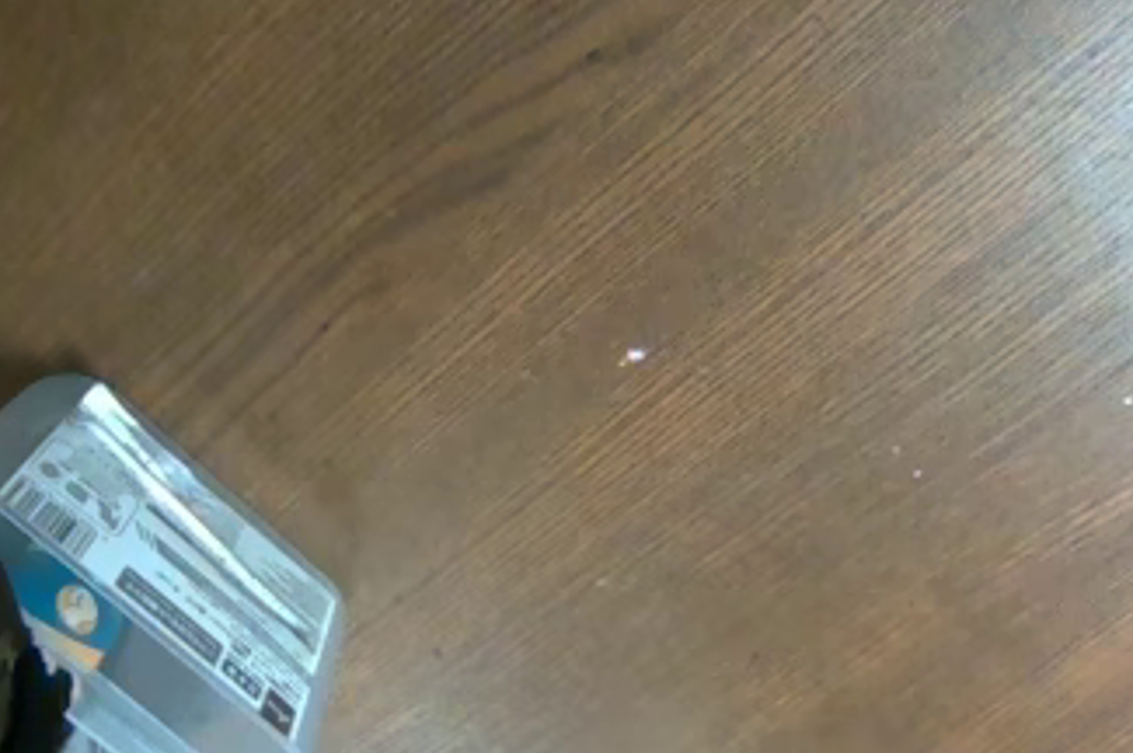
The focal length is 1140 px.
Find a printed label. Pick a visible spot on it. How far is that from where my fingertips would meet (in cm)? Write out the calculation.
Where the fingertips would meet: pixel (566, 627), depth: about 9.5 cm
Printed label: pixel (109, 496), depth: about 27.6 cm
Ahead = object depth - fingertip depth = 27.6 - 9.5 = 18.1 cm
Right of the fingertips: about -11.2 cm
Down from the fingertips: about 3.5 cm
Total distance = sqrt(ahead^2 + right^2 + down^2) = sqrt(18.1^2 + (-11.2)^2 + 3.5^2) = 21.6 cm
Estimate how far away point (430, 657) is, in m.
0.34
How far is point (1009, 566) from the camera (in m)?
0.32
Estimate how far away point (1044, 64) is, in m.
0.28
